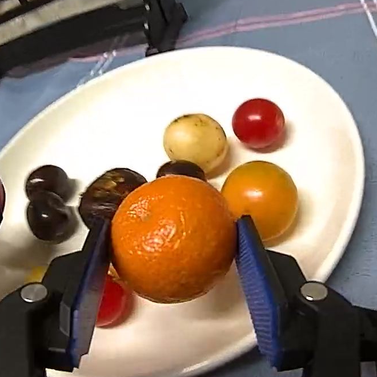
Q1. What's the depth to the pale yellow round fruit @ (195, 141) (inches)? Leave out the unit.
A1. 7.6

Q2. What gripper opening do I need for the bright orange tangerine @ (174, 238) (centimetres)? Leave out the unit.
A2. 4.1

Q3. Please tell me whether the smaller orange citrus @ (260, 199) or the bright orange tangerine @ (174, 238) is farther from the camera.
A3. smaller orange citrus

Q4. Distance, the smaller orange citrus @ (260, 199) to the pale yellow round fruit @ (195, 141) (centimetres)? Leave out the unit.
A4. 5.8

